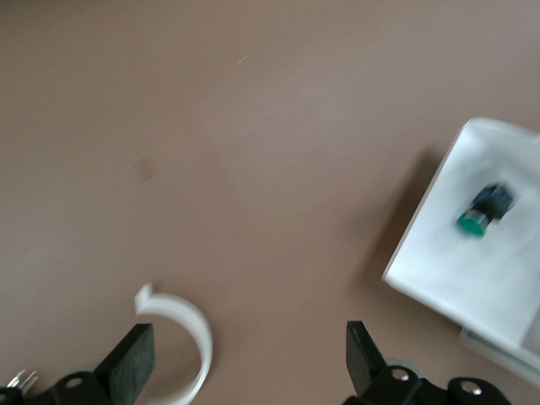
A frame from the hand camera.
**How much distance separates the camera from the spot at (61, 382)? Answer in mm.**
104mm

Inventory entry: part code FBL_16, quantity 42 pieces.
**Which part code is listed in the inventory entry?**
FBL_16

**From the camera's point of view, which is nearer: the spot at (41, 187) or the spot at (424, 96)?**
The spot at (41, 187)

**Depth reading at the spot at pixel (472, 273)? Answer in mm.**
534mm

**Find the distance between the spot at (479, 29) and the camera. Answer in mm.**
555mm

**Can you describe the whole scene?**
A gripper with black jaws is seen from above a plain brown surface. A white tray-like container on the right holds a small dark part with a green end, and a curved white piece lies near the bottom left.

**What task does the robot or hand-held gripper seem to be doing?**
It may be about to pick up or place something on the tabletop, though no item is clearly held in its jaws.

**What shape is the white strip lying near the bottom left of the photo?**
It is curved like a hook or a half ring.

